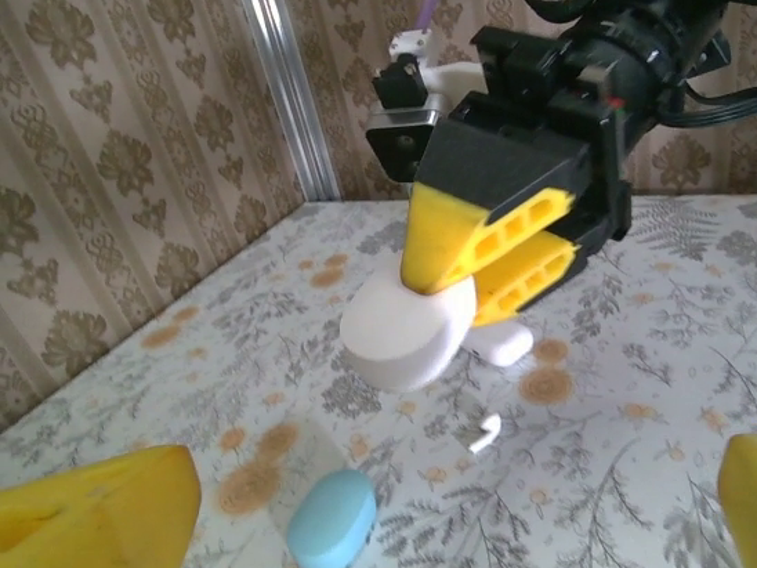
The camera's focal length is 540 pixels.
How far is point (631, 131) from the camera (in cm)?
22.2
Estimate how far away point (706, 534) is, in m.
0.28
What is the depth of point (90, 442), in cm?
43.2
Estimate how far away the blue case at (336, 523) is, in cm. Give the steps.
Real size ≈ 4.3 cm
Opposite edges: (303, 502), (365, 543)
Size in pixels = √((365 − 303)² + (543 − 502)²) = 74 px
Depth = focal length × real size / size in pixels = 540 × 4.3 / 74 = 31.4 cm
